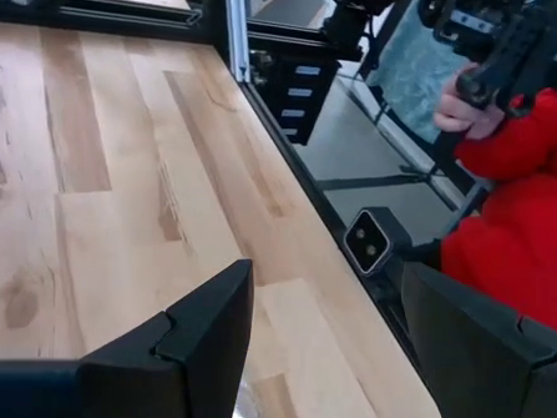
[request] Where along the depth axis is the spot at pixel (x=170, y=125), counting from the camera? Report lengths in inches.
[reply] It's 17.5 inches away.
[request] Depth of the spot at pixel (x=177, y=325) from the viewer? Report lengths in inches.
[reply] Roughly 2.7 inches from the viewpoint.
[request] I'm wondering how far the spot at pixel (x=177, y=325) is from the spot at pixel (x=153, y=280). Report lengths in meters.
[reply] It's about 0.243 meters.
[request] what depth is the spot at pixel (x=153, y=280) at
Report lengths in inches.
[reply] Somewhere near 11.8 inches.
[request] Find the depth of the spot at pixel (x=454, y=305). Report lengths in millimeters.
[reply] Somewhere near 77 millimeters.
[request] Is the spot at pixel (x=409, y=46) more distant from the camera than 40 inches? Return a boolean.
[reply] true
